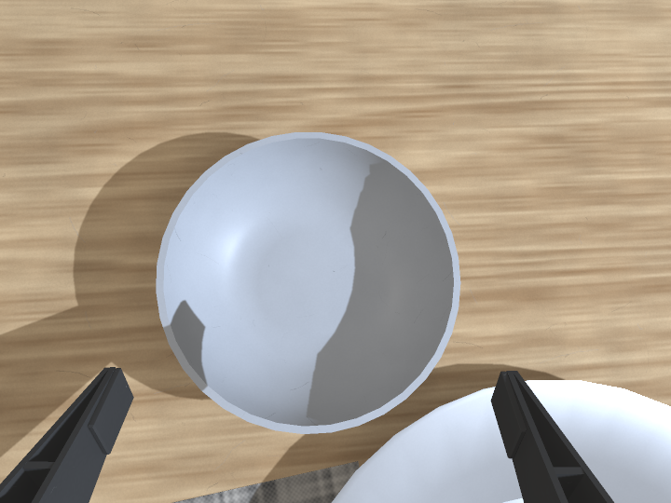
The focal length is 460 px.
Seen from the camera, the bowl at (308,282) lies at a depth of 22.5 cm.
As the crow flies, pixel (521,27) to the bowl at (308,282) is 19.6 cm.
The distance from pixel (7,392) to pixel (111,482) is 6.2 cm.
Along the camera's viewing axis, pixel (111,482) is 20.5 cm out.
